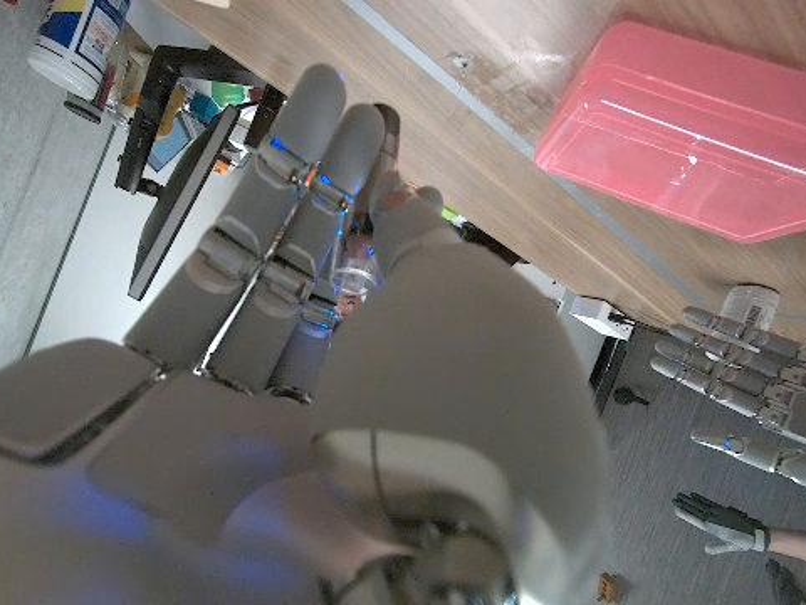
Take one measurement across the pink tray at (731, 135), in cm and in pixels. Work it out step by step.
Actual size ≈ 12.8 cm
Edges: (702, 227), (753, 57)
Size in pixels = √((753 − 702)² + (227 − 57)²) = 177 px
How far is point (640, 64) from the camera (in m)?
0.246
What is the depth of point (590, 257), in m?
0.654
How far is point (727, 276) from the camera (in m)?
0.513
